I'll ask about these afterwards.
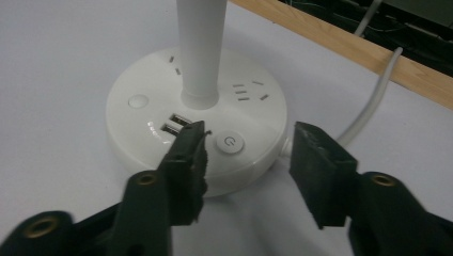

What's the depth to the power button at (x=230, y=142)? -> It's roughly 0.132 m from the lens.
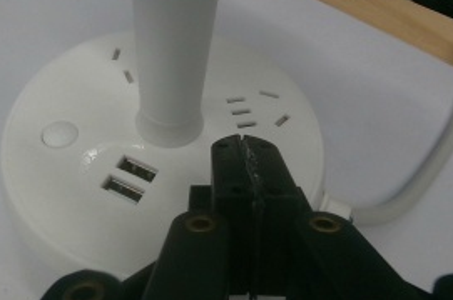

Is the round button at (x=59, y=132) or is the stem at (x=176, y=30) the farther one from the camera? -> I think the round button.
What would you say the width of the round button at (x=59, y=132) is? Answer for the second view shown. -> roughly 0.011 m
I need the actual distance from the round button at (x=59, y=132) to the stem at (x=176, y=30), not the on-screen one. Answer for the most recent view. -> Somewhere around 0.060 m.
